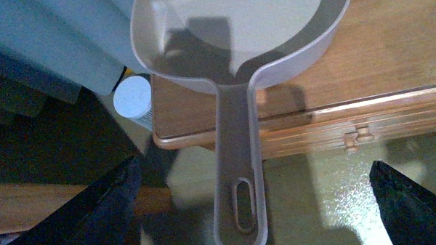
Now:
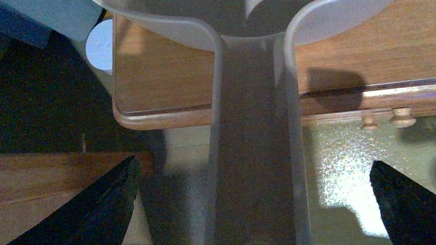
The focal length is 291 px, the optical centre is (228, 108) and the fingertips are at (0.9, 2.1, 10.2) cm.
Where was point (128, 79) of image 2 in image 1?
[163, 116]
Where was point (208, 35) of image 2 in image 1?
[212, 85]
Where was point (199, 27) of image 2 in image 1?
[205, 83]
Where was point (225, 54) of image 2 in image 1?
[219, 97]
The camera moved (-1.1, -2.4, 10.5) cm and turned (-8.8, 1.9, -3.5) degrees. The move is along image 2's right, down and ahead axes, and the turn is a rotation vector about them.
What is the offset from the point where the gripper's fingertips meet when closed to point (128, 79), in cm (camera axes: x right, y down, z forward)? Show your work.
Same point in image 1: (163, 116)
Lens distortion: small
Corrected for the turn = (163, 116) rotated by (8.8, -1.9, 3.5) degrees = (153, 67)
Parallax in x = 153 - 128 = 25 px
Pixels from centre = 153 - 228 = -75 px
Depth = (focal length × move right - pixels from centre × move ahead) / parallax = (291 × (-1.1) - (-75) × 10.5) / 25 = (-320.1 - (-787.5)) / 25 = 467.4 / 25 = 18.7 cm
Right of the camera = (x - centre x) × depth / focal length = (128 - 228) × 18.7 / 291 = -6.4 cm
Down from the camera = (y - centre y) × depth / focal length = (79 - 108) × 18.7 / 291 = -1.9 cm
From the fingertips = (right, down, depth) - fingertips = (-6.4, -1.9, 18.7) - (0.9, 2.1, 10.2) = (-7.3, -4.0, 8.5) cm
Between the fingers? no
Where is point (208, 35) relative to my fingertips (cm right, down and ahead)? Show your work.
Same point in image 1: (212, 85)
Lens distortion: small
Corrected for the turn = (212, 85) rotated by (8.8, -1.9, 3.5) degrees = (205, 38)
Parallax in x = 205 - 208 = -3 px, too small to triangulate
Depth ≈ 13.2 cm
Right of the camera = (x - centre x) × depth / focal length = (208 - 228) × 13.2 / 291 = -0.9 cm
Down from the camera = (y - centre y) × depth / focal length = (35 - 108) × 13.2 / 291 = -3.3 cm
From the fingertips = (right, down, depth) - fingertips = (-0.9, -3.3, 13.2) - (0.9, 2.1, 10.2) = (-1.8, -5.4, 3.0) cm
Between the fingers? no
